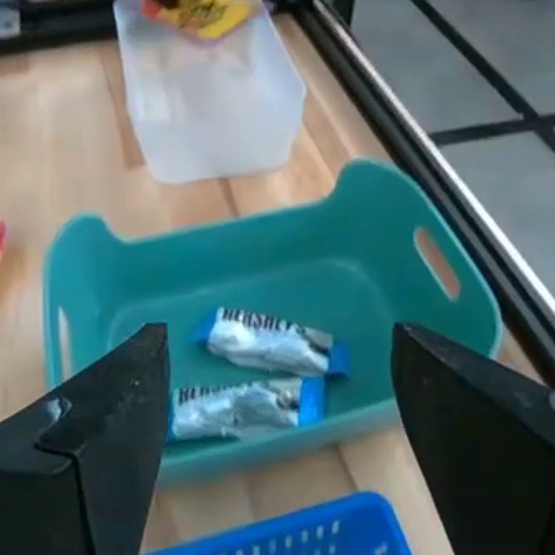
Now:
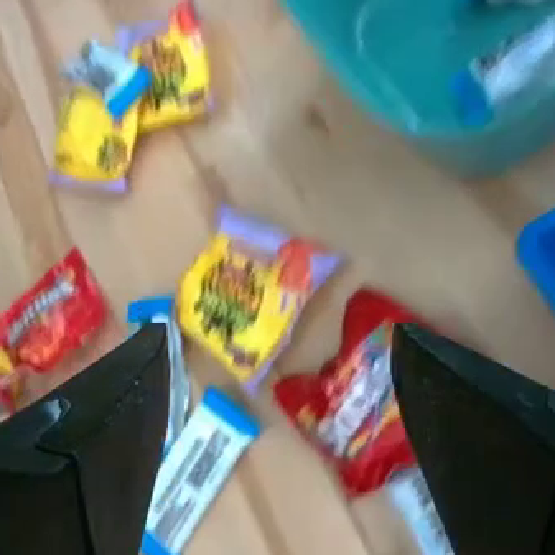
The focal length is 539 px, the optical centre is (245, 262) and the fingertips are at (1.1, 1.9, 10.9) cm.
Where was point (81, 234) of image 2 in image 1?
out of view
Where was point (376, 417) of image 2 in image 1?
out of view
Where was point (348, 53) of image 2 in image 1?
[95, 340]
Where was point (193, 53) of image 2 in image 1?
out of view
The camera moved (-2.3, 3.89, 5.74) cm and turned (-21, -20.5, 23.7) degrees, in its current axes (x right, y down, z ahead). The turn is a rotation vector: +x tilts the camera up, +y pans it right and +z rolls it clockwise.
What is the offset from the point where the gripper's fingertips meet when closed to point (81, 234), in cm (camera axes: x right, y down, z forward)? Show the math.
Match in image 1: out of view, so can't triangulate
Depth ≈ 34.8 cm
Right of the camera = (x - centre x) · depth / focal length = (81 - 245) · 34.8 / 539 = -10.6 cm
Down from the camera = (y - centre y) · depth / focal length = (234 - 262) · 34.8 / 539 = -1.8 cm
Offset = (right, down, depth) - fingertips = (-10.6, -1.8, 34.8) - (1.1, 1.9, 10.9) = (-11.7, -3.7, 23.9) cm
Is that point where the fingertips would close? no
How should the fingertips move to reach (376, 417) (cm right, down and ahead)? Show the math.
Match in image 1: out of view, so can't triangulate
Depth ≈ 21.5 cm
Right of the camera = (x - centre x) · depth / focal length = (376 - 245) · 21.5 / 539 = 5.2 cm
Down from the camera = (y - centre y) · depth / focal length = (417 - 262) · 21.5 / 539 = 6.2 cm
Offset = (right, down, depth) - fingertips = (5.2, 6.2, 21.5) - (1.1, 1.9, 10.9) = (4.1, 4.3, 10.6) cm
Is that point where the fingertips would close? no
